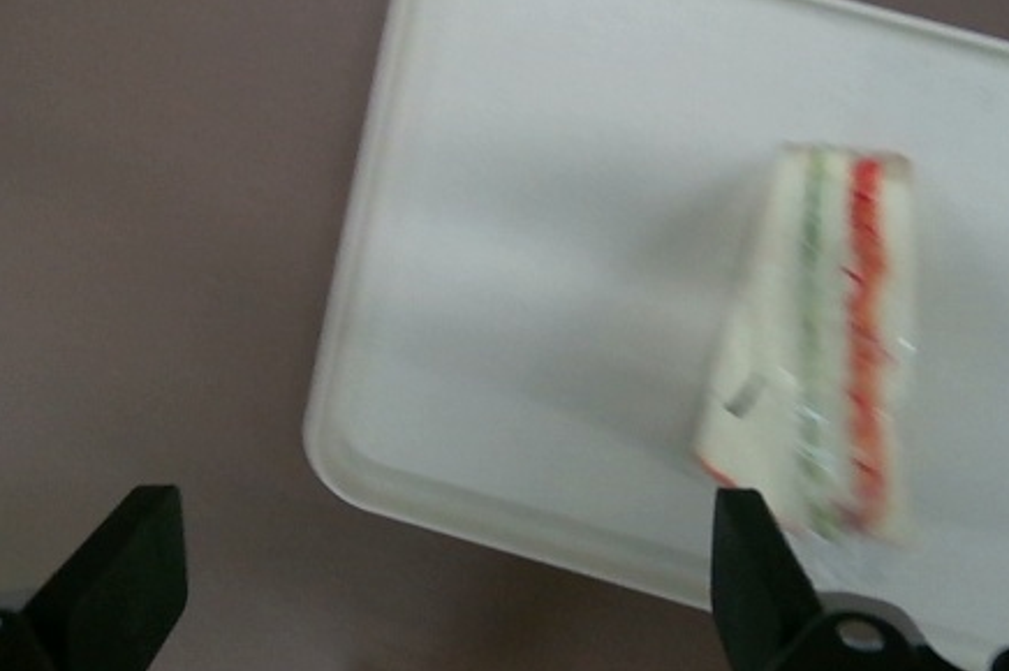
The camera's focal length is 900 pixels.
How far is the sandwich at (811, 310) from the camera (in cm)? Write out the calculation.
True size ~ 15.4 cm
Opposite edges: (792, 530), (826, 147)
Size in pixels = sqrt((826 - 792)**2 + (530 - 147)**2) = 385 px
Distance from the camera = focal length * true size / size in pixels = 900 * 15.4 / 385 = 36.0 cm
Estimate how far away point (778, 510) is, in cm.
36.7
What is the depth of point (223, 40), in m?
0.37
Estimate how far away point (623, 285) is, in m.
0.38
